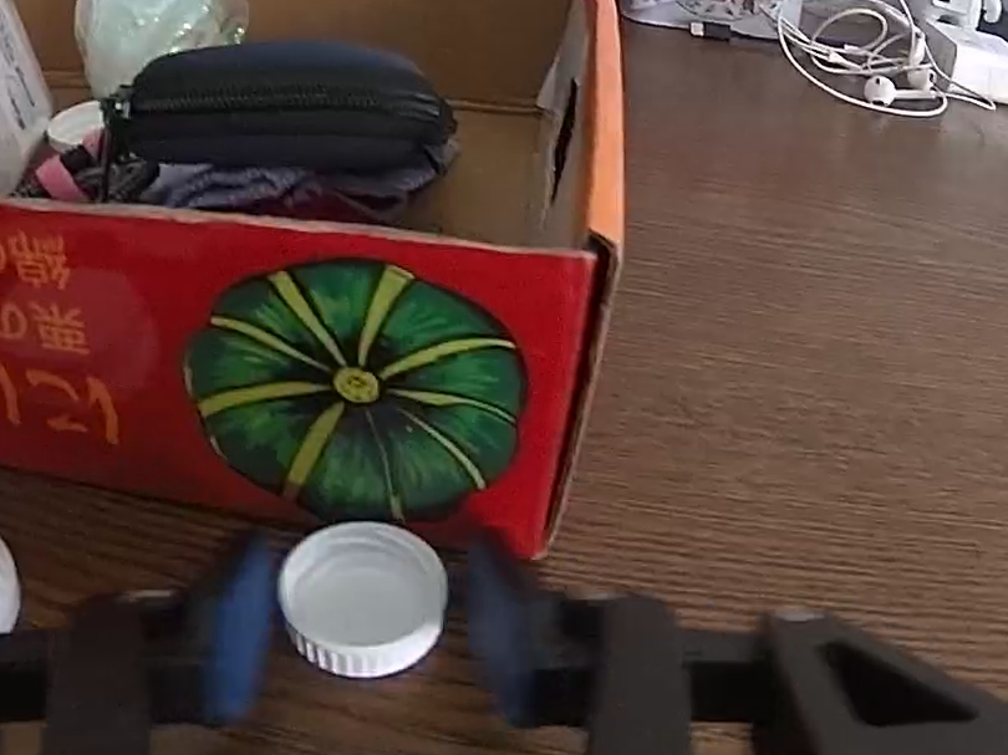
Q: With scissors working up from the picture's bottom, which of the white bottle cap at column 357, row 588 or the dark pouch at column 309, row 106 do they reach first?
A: the white bottle cap
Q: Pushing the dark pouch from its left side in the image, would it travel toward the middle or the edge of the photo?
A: the middle
